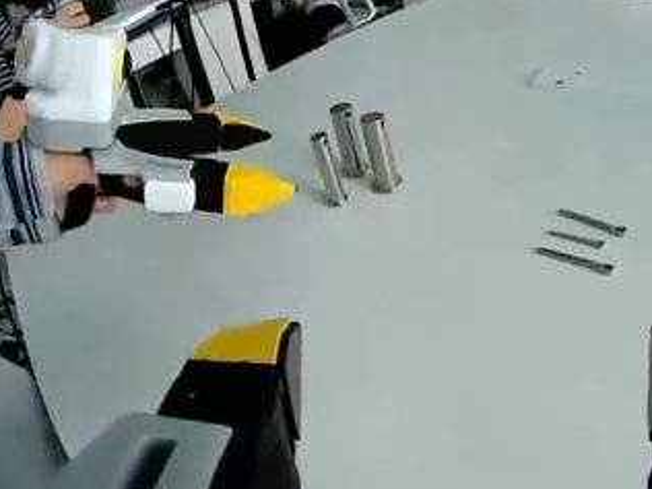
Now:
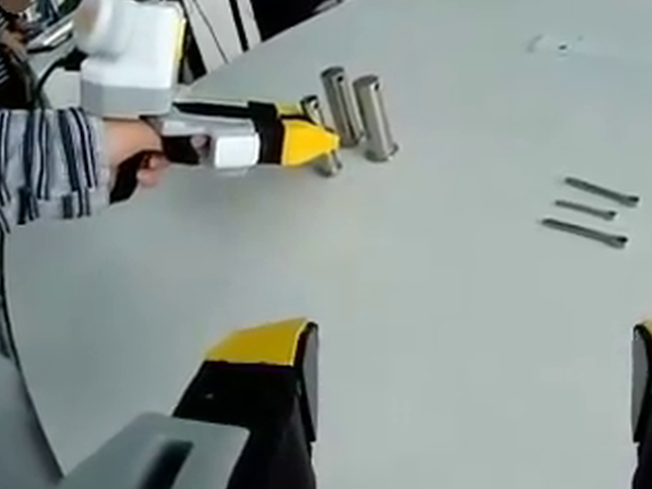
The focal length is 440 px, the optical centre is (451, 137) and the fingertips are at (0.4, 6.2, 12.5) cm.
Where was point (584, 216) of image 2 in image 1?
[574, 245]
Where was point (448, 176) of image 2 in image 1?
[448, 207]
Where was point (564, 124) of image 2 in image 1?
[558, 158]
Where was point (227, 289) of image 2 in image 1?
[235, 309]
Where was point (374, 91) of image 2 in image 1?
[380, 127]
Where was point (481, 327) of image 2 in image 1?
[478, 346]
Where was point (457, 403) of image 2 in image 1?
[454, 415]
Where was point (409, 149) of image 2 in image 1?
[412, 181]
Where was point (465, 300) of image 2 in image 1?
[463, 322]
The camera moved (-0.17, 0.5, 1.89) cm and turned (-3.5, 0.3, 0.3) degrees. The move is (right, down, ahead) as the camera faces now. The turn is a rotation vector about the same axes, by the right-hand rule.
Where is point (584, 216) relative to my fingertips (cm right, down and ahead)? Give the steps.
Match in image 1: (574, 245)
Lens distortion: too large to triangulate
Depth ≈ 26.1 cm
Right of the camera ≈ 8.2 cm
Down from the camera ≈ 4.9 cm
From the fingertips = (right, down, depth) - fingertips = (8.2, 4.9, 26.1) - (0.4, 6.2, 12.5) = (7.8, -1.3, 13.6) cm
Between the fingers? no
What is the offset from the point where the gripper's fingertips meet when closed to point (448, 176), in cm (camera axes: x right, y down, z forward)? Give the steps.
Match in image 1: (448, 207)
Lens distortion: small
Corrected for the turn = (448, 207) rotated by (3.5, -0.3, -0.3) degrees = (446, 180)
Parallax in y = 180 - 176 = 4 px, too small to triangulate
Depth ≈ 31.5 cm
Right of the camera = (x - centre x) × depth / focal length = (448 - 451) × 31.5 / 440 = -0.2 cm
Down from the camera = (y - centre y) × depth / focal length = (176 - 137) × 31.5 / 440 = 2.8 cm
From the fingertips = (right, down, depth) - fingertips = (-0.2, 2.8, 31.5) - (0.4, 6.2, 12.5) = (-0.6, -3.4, 19.0) cm
Between the fingers? no
